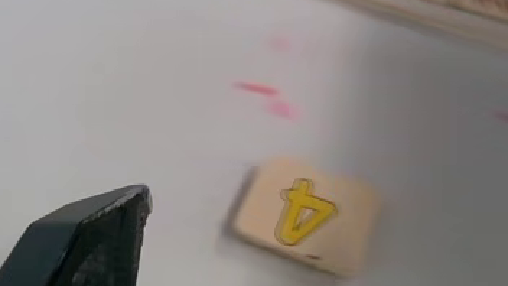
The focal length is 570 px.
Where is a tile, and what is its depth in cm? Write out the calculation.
Position in the image: (305, 217)
Edges: (246, 194), (369, 235)
Size in the image = √((369 - 246)² + (235 - 194)²) = 130 px
Physical size ≈ 3.7 cm
Distance from the camera = focal length × physical size / size in the image = 570 × 3.7 / 130 = 16.2 cm
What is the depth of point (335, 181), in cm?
16.7
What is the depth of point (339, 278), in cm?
15.0
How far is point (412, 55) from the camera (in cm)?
20.1
